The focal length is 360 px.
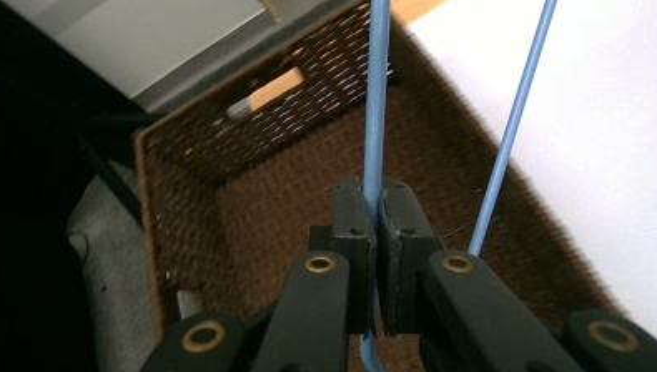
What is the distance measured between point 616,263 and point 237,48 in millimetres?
1509

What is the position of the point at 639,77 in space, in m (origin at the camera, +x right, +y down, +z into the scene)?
(0.278, -0.097, 0.318)

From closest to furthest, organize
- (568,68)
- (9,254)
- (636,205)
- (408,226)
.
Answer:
1. (408,226)
2. (636,205)
3. (568,68)
4. (9,254)

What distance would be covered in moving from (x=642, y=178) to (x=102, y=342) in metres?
1.43

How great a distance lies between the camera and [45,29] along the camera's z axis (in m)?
1.17

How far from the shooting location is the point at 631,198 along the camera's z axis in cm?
28.5

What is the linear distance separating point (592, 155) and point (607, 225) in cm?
6.2

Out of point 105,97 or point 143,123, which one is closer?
point 105,97

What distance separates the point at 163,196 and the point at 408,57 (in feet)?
0.82

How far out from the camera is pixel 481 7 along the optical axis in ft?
1.33

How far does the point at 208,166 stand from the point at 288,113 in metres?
0.11

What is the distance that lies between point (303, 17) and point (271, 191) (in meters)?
1.26

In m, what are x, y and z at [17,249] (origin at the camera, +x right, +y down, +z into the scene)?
(-0.952, 0.196, 1.103)

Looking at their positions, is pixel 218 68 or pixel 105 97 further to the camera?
pixel 218 68

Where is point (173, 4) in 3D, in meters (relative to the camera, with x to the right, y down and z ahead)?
(-0.541, -0.638, 1.259)

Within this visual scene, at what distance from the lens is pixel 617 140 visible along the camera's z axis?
30.5 centimetres

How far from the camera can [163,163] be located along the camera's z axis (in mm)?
358

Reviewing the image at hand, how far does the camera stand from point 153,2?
1231mm

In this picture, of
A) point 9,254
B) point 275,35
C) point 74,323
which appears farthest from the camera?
point 275,35

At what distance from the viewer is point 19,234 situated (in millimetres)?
1131

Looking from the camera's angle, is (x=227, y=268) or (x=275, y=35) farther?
(x=275, y=35)

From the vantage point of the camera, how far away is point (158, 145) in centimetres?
35.3

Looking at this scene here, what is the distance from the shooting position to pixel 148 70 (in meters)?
1.43
